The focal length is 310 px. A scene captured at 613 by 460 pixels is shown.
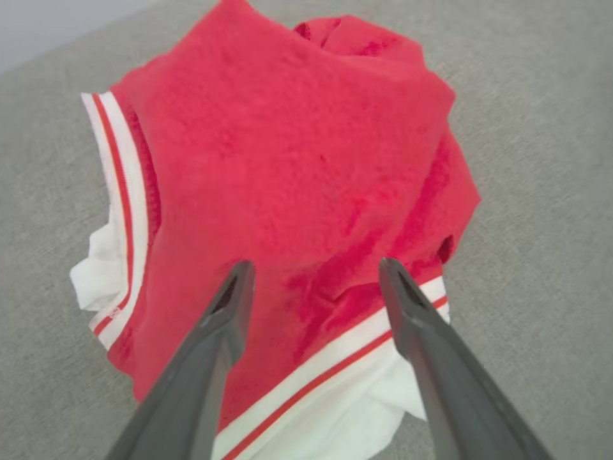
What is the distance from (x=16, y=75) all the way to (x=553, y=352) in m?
0.445

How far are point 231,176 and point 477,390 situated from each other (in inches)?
4.12

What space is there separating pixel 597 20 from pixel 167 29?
0.410 metres

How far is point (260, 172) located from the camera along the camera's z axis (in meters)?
0.127

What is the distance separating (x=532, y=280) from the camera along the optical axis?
196 mm

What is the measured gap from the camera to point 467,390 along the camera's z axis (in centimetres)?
6.0

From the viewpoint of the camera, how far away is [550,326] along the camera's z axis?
0.190 meters

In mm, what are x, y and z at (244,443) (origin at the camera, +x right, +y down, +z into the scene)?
(-28, 95, 141)

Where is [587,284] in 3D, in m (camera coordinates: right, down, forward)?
(0.187, 0.037, 0.199)

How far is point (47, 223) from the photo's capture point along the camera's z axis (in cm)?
19.9

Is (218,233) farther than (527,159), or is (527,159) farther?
(527,159)

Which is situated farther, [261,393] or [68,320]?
[68,320]

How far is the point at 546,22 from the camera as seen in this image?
0.272m

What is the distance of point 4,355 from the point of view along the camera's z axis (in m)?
0.173

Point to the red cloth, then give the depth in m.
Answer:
[295, 159], 0.130 m

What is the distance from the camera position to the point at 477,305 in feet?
0.623

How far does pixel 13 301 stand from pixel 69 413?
74 mm
